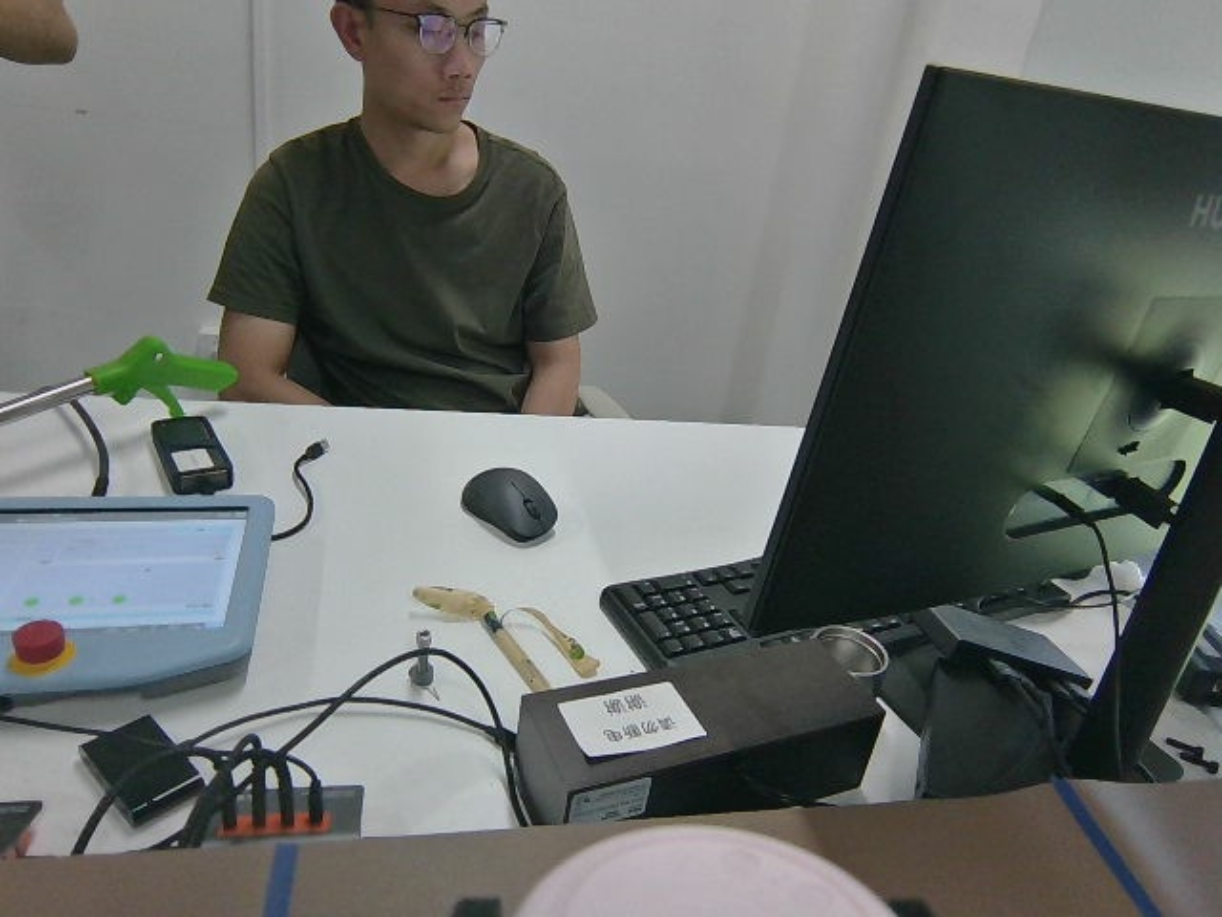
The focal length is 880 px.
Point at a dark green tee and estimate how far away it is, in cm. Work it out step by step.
Position in the image: (417, 295)
Edges: (223, 252), (585, 279)
Apparent size = sqrt((585 - 223)**2 + (279 - 252)**2) = 363 px
Real size ~ 49.0 cm
Distance from the camera = focal length * real size / apparent size = 880 * 49.0 / 363 = 118.8 cm
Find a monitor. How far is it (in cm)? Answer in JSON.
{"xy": [1041, 272], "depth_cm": 45.8}
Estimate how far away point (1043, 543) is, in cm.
60.1
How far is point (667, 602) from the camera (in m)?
0.739
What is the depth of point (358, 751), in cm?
57.8
